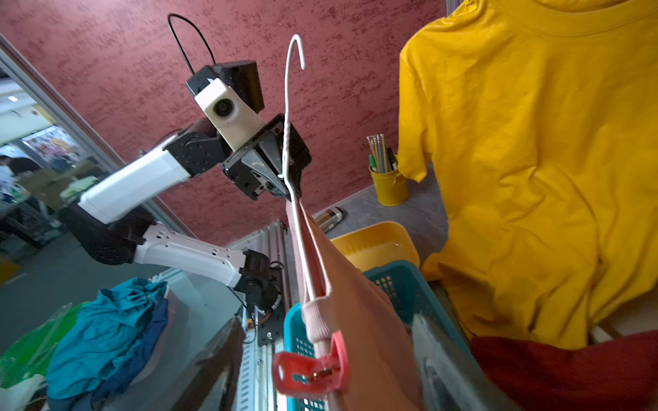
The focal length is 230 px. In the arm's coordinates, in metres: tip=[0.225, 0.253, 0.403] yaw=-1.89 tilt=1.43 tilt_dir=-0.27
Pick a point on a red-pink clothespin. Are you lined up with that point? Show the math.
Red-pink clothespin: pixel (325, 371)
Spot straight below the gripper: (330, 338)
Gap right in the image ≈ -0.005 m
Gap up in the image ≈ -0.008 m
Image right, in the arm's axes = (cos(yaw), sin(yaw)) = (cos(-1.89), sin(-1.89)) = (-0.314, -0.949)
Image up, in the arm's axes = (-sin(yaw), cos(yaw)) = (0.949, -0.314)
Move = gap right × image right + gap up × image up = -0.005 × (-0.314, -0.949) + (-0.008) × (0.949, -0.314) = (-0.006, 0.007) m
New position = tip + move = (0.225, 0.253) + (-0.006, 0.007) = (0.219, 0.260) m
Length of the move = √((-0.006)² + 0.007²) = 0.009 m
Lined up (within 0.02 m)? 0.009 < 0.02, so yes
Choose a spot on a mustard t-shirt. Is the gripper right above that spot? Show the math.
Mustard t-shirt: pixel (528, 80)
Spot straight below the gripper: (330, 338)
Gap right in the image ≈ 0.275 m
Gap up in the image ≈ 0.299 m
Image right, in the arm's axes = (cos(yaw), sin(yaw)) = (cos(-1.89), sin(-1.89)) = (-0.314, -0.949)
Image up, in the arm's axes = (-sin(yaw), cos(yaw)) = (0.949, -0.314)
Move = gap right × image right + gap up × image up = 0.275 × (-0.314, -0.949) + 0.299 × (0.949, -0.314) = (0.197, -0.355) m
New position = tip + move = (0.225, 0.253) + (0.197, -0.355) = (0.422, -0.102) m
Length of the move = √(0.197² + (-0.355)²) = 0.406 m
Lined up (within 0.02 m)? 0.406 ≥ 0.02, so no
